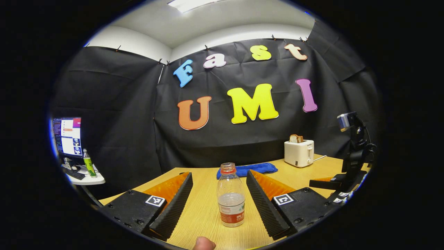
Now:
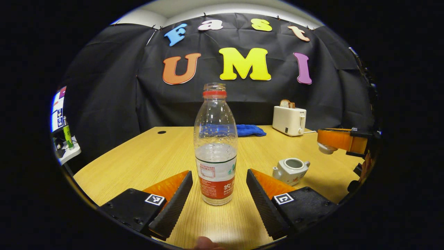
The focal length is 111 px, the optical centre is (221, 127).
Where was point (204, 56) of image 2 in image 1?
[214, 99]
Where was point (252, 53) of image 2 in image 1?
[258, 92]
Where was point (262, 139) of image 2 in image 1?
[274, 175]
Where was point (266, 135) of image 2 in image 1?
[278, 171]
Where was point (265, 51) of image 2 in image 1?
[270, 86]
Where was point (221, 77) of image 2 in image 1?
[233, 121]
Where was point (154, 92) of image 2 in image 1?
[172, 136]
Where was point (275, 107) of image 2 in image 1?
[285, 143]
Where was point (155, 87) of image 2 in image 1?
[173, 131]
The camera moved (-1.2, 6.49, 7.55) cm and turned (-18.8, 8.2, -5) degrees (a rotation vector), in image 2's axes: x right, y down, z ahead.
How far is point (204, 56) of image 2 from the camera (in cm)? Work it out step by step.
Match in image 1: (214, 99)
Lens distortion: too large to triangulate
Depth ≈ 57.8 cm
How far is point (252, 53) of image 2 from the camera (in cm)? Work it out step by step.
Match in image 1: (258, 92)
Lens distortion: too large to triangulate
Depth ≈ 57.3 cm
